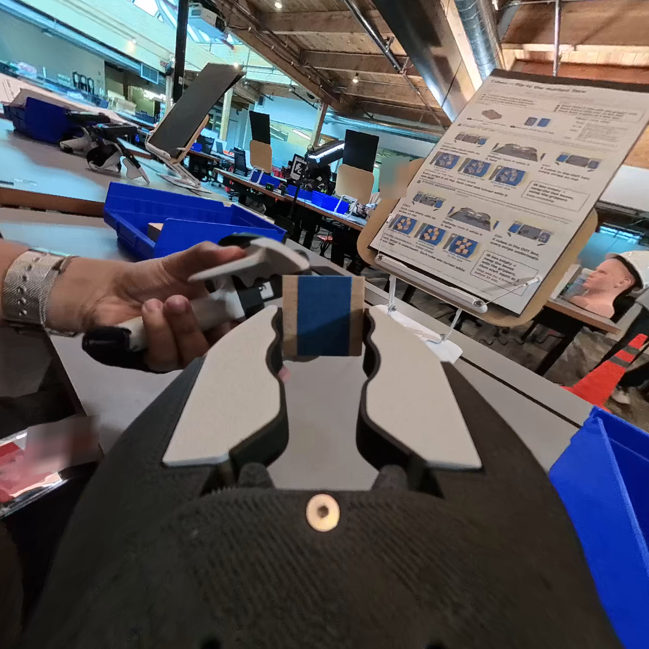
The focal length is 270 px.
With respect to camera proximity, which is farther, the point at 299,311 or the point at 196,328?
the point at 196,328

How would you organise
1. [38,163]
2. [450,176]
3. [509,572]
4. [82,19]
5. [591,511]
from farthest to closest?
1. [82,19]
2. [38,163]
3. [450,176]
4. [591,511]
5. [509,572]

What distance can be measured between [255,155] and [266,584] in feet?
10.552

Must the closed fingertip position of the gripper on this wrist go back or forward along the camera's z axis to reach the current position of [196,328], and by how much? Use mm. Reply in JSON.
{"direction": "forward", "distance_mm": 45}

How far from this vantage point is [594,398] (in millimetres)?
2284

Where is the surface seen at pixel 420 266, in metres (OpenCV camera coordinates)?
(0.174, -0.106, 0.493)

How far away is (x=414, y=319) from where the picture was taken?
2.362ft

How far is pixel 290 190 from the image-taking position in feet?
9.006

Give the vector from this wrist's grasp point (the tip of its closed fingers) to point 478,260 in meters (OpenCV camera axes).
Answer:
(0.259, -0.100, 0.311)

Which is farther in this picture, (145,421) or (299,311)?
(299,311)

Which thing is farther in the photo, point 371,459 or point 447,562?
point 371,459

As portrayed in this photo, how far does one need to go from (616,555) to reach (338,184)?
8.083 ft

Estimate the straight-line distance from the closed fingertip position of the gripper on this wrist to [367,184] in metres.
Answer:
2.277

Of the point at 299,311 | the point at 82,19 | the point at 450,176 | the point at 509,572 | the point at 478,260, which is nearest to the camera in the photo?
the point at 509,572

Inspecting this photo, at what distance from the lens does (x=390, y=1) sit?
7.850 feet

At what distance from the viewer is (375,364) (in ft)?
0.315

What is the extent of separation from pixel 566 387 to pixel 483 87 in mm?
2865

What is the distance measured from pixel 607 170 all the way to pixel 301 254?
1.633 ft

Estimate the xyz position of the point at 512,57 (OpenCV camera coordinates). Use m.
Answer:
(2.764, -3.922, 4.002)

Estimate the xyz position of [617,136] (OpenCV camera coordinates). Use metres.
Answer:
(0.471, -0.303, 0.438)

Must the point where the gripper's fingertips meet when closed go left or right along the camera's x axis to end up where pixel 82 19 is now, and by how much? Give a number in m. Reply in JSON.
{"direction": "left", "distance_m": 3.983}

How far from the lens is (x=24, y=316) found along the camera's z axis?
194 mm

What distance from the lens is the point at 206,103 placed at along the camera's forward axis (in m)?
1.061

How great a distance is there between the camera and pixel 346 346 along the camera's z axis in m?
0.131

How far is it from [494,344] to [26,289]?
357.7 centimetres

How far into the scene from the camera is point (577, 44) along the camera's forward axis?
2989mm

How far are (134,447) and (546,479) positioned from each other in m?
0.095
